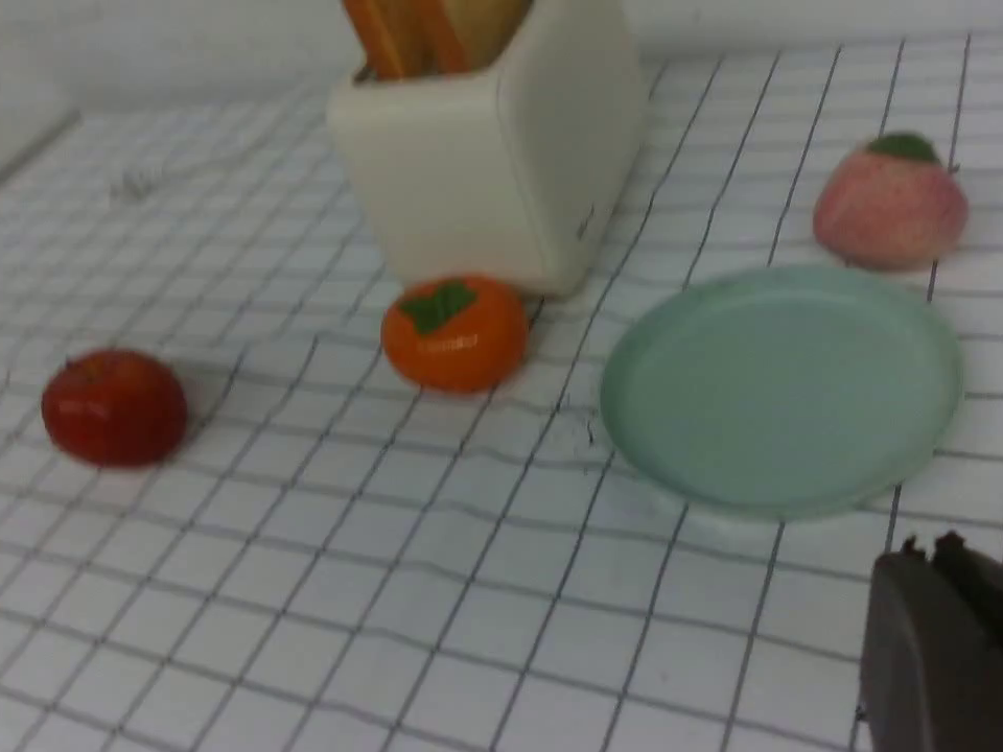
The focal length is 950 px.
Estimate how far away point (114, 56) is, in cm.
109.6
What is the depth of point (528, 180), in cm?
53.0
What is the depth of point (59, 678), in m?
0.51
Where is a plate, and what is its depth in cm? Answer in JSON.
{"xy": [782, 384], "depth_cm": 51.3}
